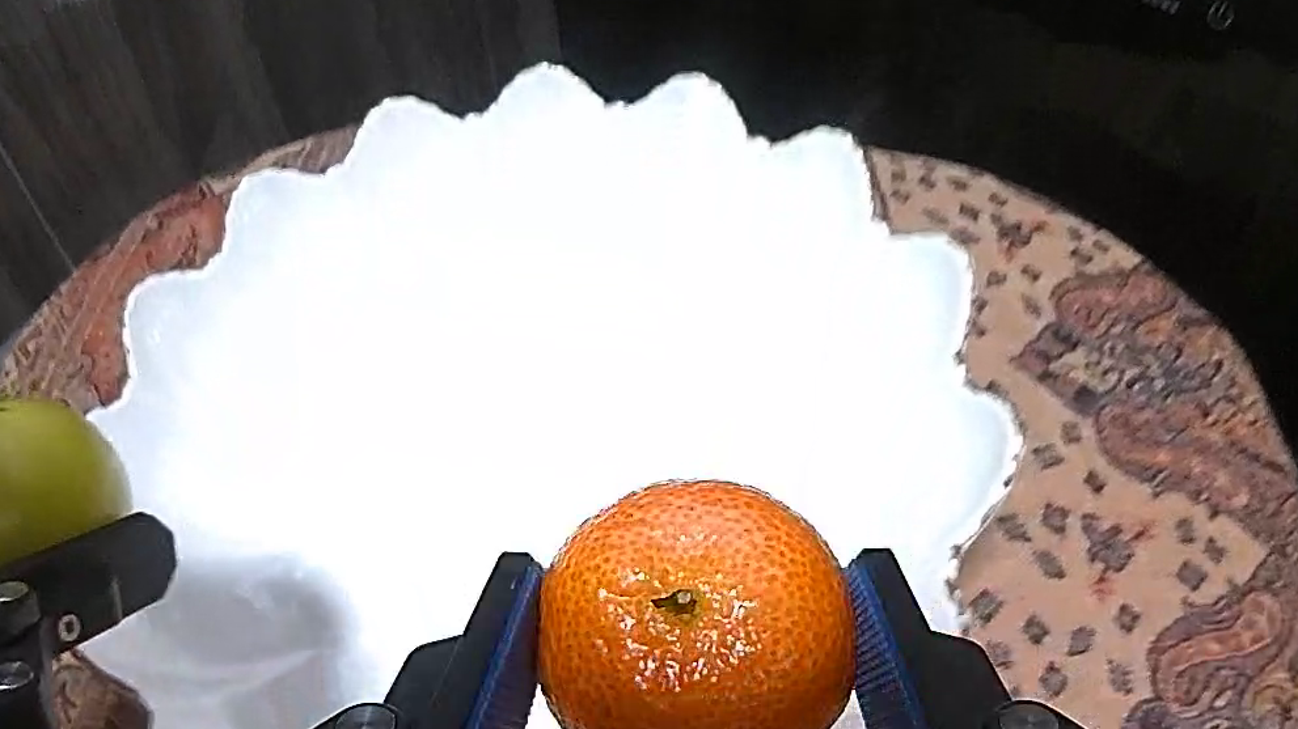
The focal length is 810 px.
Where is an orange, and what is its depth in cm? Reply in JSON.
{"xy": [698, 630], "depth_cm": 9.5}
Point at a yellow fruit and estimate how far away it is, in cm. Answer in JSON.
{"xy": [29, 475], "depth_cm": 11.6}
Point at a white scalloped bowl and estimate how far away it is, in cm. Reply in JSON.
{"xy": [436, 346], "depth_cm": 29.5}
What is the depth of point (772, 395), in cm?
27.2
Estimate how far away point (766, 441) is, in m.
0.263
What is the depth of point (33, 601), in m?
0.094
